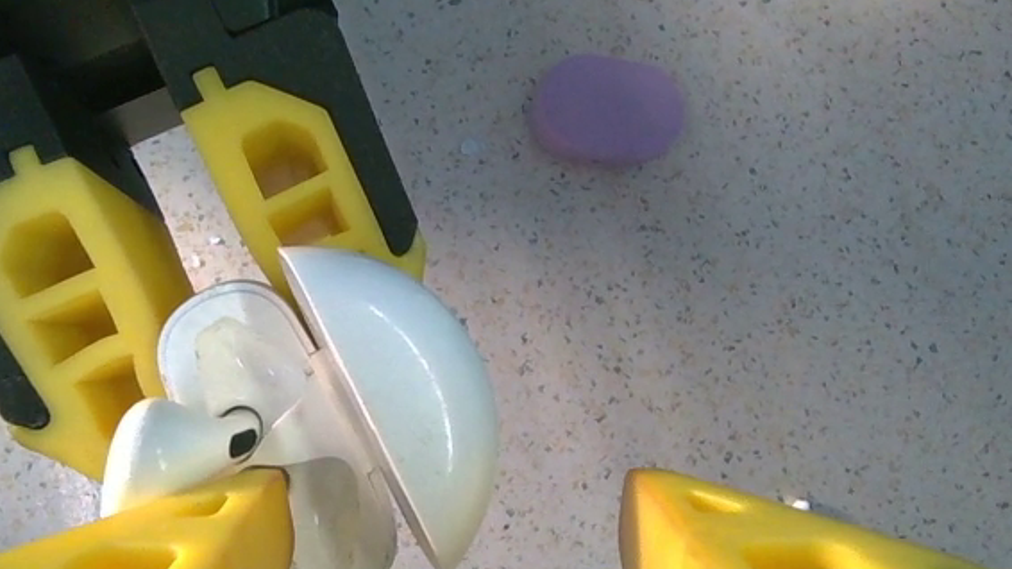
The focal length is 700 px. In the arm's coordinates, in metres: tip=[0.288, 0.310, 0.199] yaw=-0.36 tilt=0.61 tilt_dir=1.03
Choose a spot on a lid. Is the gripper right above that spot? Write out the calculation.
Lid: pixel (413, 385)
Spot straight below the gripper: (452, 505)
Error right in the image ~ -0.006 m
Error up in the image ~ 0.016 m
Image right, in the arm's axes = (cos(yaw), sin(yaw)) = (cos(-0.36), sin(-0.36)) = (0.936, -0.352)
Image up, in the arm's axes = (-sin(yaw), cos(yaw)) = (0.352, 0.936)
Move = error right * image right + error up * image up = -0.006 * (0.936, -0.352) + 0.016 * (0.352, 0.936) = (0.000, 0.017) m
New position = tip + move = (0.288, 0.310) + (0.000, 0.017) = (0.288, 0.327) m
Length of the move = sqrt(0.000**2 + 0.017**2) = 0.017 m
Lined up (within 0.02 m)? 0.017 < 0.02, so yes
